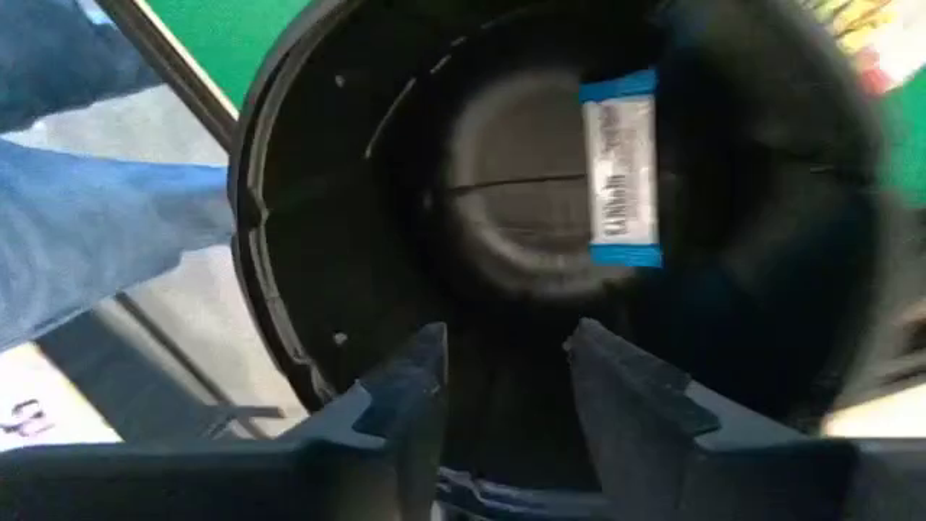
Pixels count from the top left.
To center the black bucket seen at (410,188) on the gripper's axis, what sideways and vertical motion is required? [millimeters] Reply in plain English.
To point right at the black bucket seen at (410,188), I need to shift 41 mm left and 8 mm up.
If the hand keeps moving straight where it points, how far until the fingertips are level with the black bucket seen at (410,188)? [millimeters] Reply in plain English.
Depth-wise, along the approach, the black bucket seen at (410,188) lies in front of the fingers by 133 mm.
